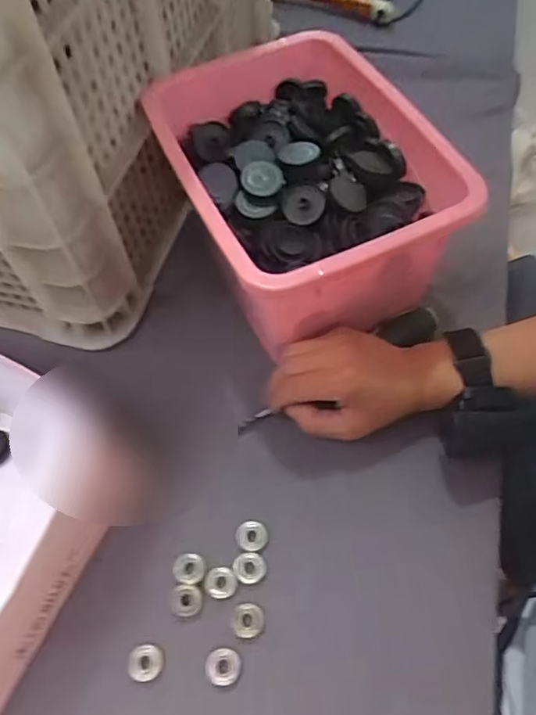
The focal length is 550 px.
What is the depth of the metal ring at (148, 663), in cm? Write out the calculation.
Edge pixels: (145, 643), (145, 683)
True span ≈ 2.6 cm
Span in the image = 683 − 643 = 40 px
Depth = focal length × true span / span in the image = 550 × 2.6 / 40 = 35.8 cm
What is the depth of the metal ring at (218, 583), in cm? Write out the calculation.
Edge pixels: (203, 583), (237, 583)
True span ≈ 2.4 cm
Span in the image = 237 − 203 = 34 px
Depth = focal length × true span / span in the image = 550 × 2.4 / 34 = 38.8 cm
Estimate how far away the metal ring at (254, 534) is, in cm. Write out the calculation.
Edge pixels: (235, 536), (269, 537)
True span ≈ 2.5 cm
Span in the image = √((269 − 235)² + (537 − 536)²) = 34 px
Depth = focal length × true span / span in the image = 550 × 2.5 / 34 = 40.4 cm
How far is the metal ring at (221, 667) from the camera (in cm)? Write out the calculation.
Edge pixels: (223, 647), (223, 687)
True span ≈ 2.6 cm
Span in the image = 687 − 647 = 40 px
Depth = focal length × true span / span in the image = 550 × 2.6 / 40 = 35.8 cm
